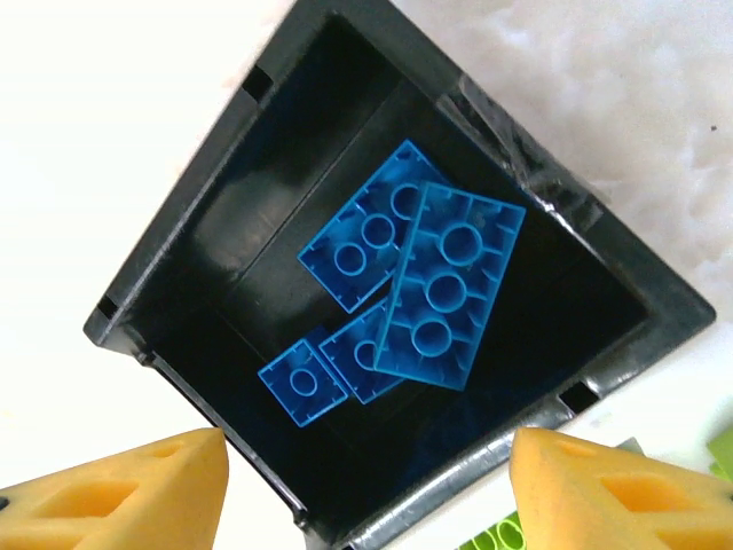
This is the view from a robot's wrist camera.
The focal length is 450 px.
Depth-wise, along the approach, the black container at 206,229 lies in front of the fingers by 2.7 in.
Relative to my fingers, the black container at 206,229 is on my left.
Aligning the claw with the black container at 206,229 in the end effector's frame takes 2.1 in to the left and 0.9 in up.
